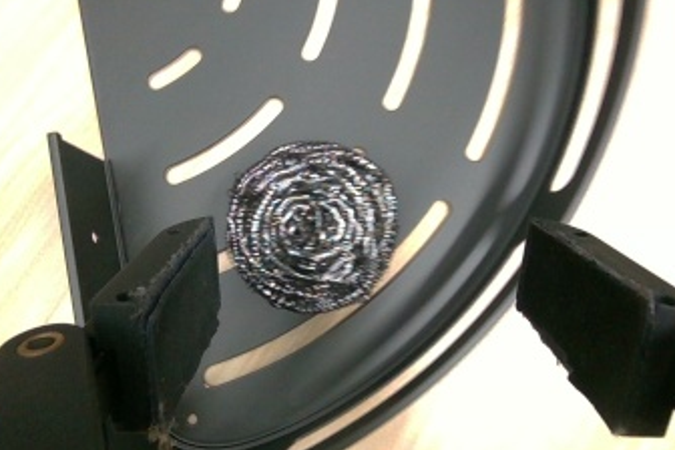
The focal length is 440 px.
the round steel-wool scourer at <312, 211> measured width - 0.05 meters
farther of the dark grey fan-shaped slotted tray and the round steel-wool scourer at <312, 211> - the dark grey fan-shaped slotted tray
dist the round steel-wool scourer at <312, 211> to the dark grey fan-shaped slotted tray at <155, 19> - 0.12 meters
